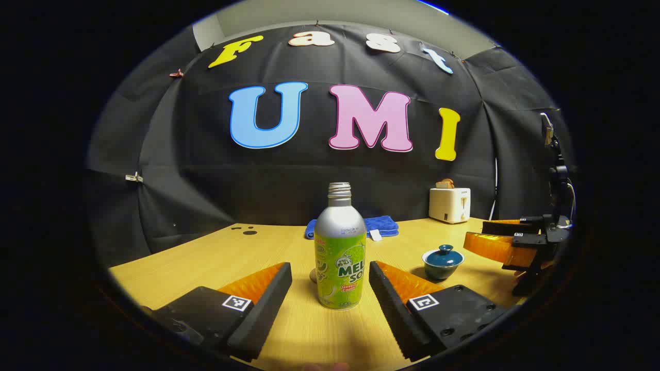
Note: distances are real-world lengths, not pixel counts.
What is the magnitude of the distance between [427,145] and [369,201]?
0.35m

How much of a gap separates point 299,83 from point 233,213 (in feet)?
1.91

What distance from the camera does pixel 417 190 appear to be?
1.966 ft

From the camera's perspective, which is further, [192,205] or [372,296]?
[192,205]

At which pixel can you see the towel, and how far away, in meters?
[383,224], 0.547 meters

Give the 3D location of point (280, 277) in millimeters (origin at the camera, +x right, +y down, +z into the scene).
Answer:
(-38, 81, 109)

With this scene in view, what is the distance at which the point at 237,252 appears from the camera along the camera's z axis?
1.117 ft

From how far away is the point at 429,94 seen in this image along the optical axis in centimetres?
51.6

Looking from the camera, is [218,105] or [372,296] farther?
[218,105]

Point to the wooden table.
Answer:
(196,257)

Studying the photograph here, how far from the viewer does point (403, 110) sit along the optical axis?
1.665 feet

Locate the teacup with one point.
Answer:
(442, 262)

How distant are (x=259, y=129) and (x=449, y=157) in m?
0.77

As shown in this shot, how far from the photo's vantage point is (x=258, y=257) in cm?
32.5

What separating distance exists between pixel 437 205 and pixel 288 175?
1.996ft

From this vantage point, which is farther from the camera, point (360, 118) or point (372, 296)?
point (360, 118)

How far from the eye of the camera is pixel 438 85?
1.692 ft

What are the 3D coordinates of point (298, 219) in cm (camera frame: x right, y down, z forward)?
(-10.7, 12.4, 55.6)

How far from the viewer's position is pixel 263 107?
0.47 meters

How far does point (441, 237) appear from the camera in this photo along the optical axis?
40.5 centimetres

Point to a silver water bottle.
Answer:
[340, 253]
